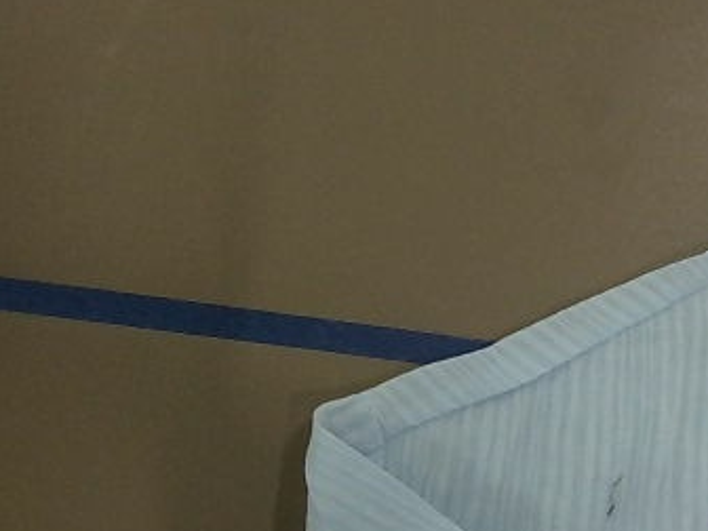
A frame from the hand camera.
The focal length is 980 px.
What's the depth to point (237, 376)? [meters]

0.295 meters, roughly.

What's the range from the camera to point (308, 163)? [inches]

The depth is 12.3 inches.

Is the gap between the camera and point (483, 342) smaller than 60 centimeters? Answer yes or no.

Yes.

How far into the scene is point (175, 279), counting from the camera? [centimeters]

Roughly 30.2 centimeters.

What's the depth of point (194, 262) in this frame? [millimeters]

It's about 303 millimeters away.

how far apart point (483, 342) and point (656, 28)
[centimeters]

Close to 12.4 centimeters.

